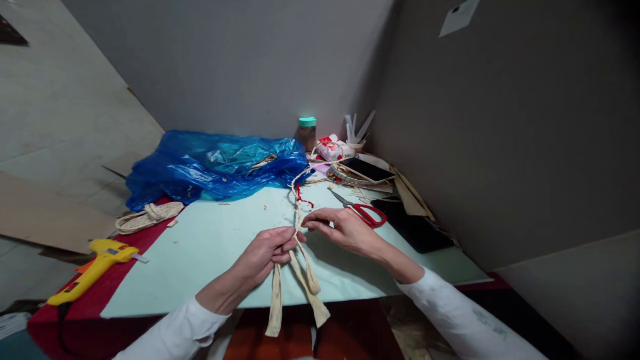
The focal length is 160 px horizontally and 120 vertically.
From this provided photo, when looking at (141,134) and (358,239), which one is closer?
(358,239)

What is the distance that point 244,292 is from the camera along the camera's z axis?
0.682 feet

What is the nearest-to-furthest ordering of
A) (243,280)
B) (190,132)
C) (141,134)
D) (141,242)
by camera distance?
1. (243,280)
2. (141,242)
3. (190,132)
4. (141,134)

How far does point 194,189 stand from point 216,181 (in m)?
0.081

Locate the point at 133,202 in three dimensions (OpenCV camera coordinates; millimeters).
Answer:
(-466, 75, 346)

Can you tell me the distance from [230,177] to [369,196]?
1.273 ft

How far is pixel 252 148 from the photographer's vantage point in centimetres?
47.9

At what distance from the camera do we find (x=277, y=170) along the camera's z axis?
1.522 feet

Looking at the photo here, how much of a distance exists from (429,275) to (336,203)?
0.759 ft

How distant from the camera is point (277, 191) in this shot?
0.446 m

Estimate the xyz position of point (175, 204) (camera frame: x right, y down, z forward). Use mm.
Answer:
(-371, 84, 370)

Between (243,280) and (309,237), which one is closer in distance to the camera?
(243,280)

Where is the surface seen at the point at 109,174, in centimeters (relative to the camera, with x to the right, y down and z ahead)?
(-160.2, -5.5, 102.6)

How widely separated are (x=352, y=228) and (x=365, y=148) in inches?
19.14

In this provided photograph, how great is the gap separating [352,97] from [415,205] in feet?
1.603

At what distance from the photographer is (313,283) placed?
0.235 metres

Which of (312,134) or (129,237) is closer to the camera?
(129,237)

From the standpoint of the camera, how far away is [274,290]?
0.778ft

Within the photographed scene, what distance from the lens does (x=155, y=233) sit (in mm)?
311

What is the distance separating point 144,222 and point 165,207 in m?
0.053

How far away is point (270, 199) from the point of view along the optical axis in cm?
41.7

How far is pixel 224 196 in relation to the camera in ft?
1.358

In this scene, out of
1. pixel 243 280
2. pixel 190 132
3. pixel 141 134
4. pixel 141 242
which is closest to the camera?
pixel 243 280
